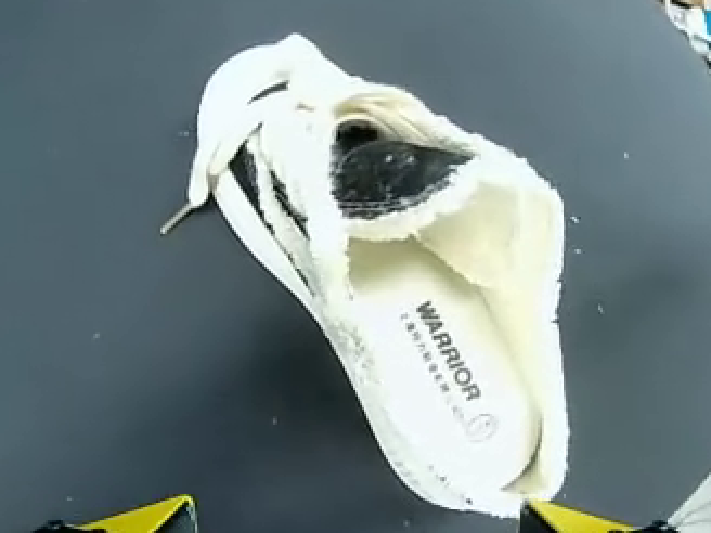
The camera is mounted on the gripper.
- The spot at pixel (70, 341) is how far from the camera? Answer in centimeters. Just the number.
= 19.7
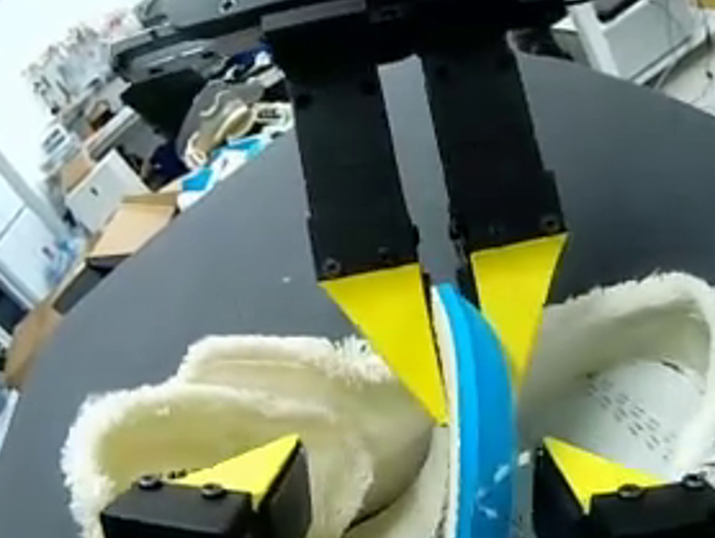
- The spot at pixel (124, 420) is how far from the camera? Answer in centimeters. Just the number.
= 9.9
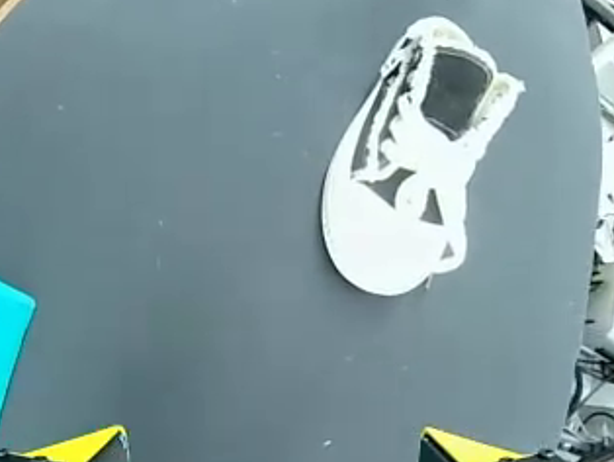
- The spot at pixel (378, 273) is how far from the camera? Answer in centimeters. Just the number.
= 28.8
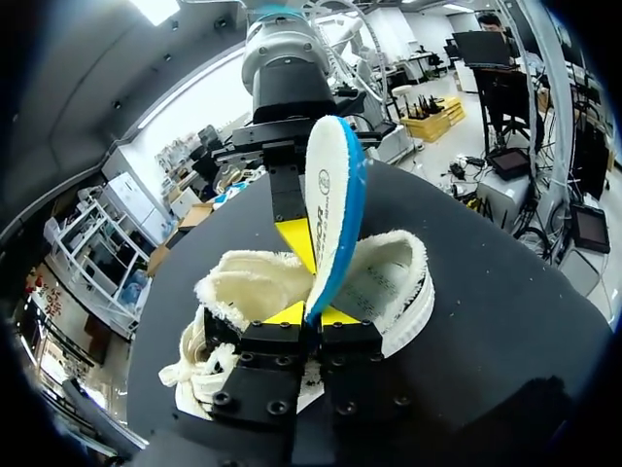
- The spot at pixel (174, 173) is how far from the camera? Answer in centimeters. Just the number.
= 394.5
